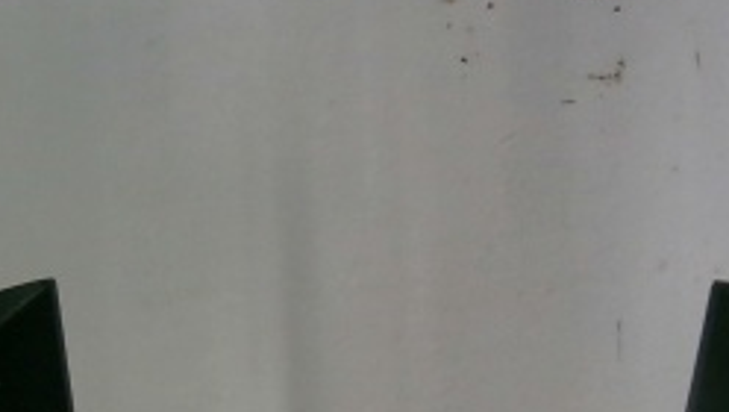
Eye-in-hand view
The camera is separated from pixel (692, 77) by 10 inches.
The scene depth at pixel (680, 133) is 10 inches.
Pixel (86, 27) is at a depth of 9 inches.
The segment joining pixel (680, 133) and pixel (395, 75) has a length of 4 inches.
The camera is separated from pixel (704, 204) by 10 inches.
The camera is separated from pixel (559, 242) by 10 inches.
Relative to the camera, pixel (404, 113) sits at a depth of 9 inches.
The real-world distance between pixel (692, 77) and pixel (704, 204) is approximately 2 inches.
